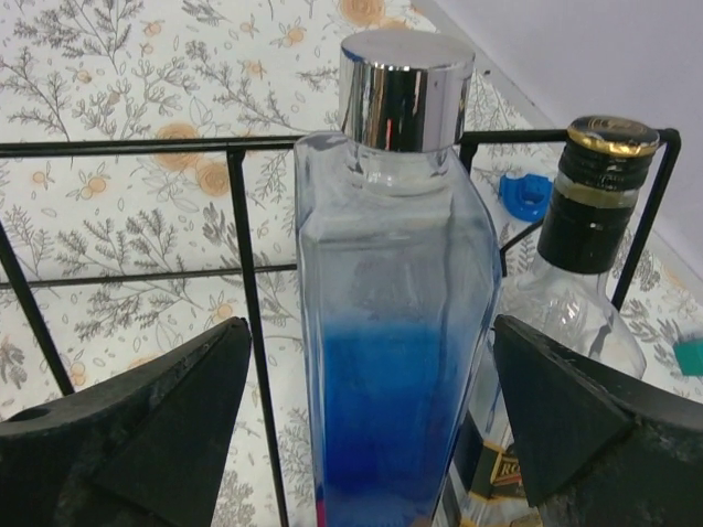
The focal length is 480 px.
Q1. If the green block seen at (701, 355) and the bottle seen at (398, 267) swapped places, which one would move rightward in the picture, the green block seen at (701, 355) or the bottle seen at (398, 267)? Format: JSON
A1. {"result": "the bottle"}

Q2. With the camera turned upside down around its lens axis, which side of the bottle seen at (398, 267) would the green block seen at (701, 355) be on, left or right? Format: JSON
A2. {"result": "left"}

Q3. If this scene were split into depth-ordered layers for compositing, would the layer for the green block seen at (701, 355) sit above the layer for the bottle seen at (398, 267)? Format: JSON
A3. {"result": "no"}

